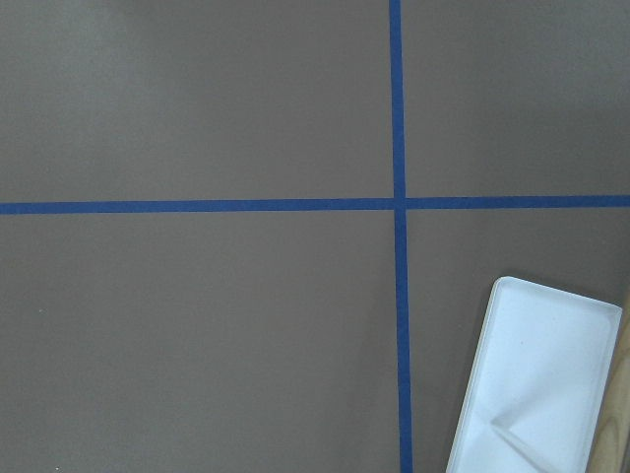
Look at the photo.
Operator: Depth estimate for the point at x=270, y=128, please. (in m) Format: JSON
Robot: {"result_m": 0.399}
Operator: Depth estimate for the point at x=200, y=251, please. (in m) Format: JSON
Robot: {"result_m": 0.392}
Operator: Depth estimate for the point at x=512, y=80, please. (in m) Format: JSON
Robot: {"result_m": 0.394}
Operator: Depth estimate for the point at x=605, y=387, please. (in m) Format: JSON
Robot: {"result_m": 0.252}
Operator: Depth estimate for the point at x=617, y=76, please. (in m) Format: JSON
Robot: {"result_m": 0.391}
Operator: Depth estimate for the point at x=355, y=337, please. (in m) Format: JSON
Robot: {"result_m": 0.381}
